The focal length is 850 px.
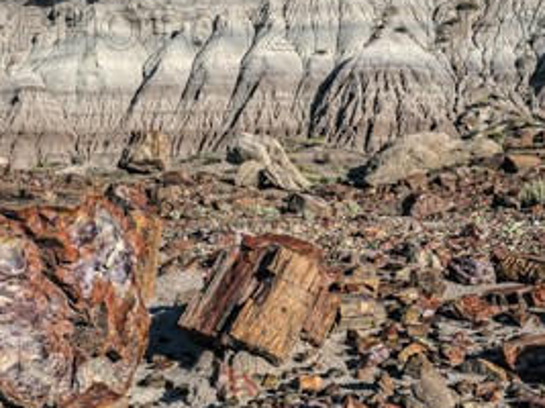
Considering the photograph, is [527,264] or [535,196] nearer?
[527,264]

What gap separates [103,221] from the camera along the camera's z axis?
6.76 meters

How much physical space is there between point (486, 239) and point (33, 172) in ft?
77.0

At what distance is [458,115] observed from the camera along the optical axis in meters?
38.5

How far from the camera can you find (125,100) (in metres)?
43.9

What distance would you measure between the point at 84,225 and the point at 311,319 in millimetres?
2079

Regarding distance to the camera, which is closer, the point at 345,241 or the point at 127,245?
the point at 127,245

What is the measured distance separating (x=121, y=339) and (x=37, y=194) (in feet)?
4.49

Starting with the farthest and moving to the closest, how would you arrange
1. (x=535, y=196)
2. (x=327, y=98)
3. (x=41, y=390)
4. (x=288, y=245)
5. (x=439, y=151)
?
1. (x=327, y=98)
2. (x=439, y=151)
3. (x=535, y=196)
4. (x=288, y=245)
5. (x=41, y=390)

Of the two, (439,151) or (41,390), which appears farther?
(439,151)

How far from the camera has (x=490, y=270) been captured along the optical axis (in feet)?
30.7

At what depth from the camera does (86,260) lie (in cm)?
664

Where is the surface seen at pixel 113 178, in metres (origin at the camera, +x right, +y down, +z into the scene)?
(-5.00, -0.80, 26.25)

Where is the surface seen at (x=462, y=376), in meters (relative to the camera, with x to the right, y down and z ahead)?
(1.48, 1.36, 6.78)

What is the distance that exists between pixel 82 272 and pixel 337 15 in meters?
39.6

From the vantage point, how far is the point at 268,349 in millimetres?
6891

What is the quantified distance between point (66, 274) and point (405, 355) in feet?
9.34

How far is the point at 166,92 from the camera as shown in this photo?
4343 cm

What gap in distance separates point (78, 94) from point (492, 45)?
21.2 metres

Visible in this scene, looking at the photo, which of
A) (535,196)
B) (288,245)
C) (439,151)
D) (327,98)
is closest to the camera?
(288,245)

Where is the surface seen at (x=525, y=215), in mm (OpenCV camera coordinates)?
(4247, 188, 14579)

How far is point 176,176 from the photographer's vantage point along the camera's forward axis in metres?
22.3

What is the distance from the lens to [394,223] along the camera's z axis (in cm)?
1383
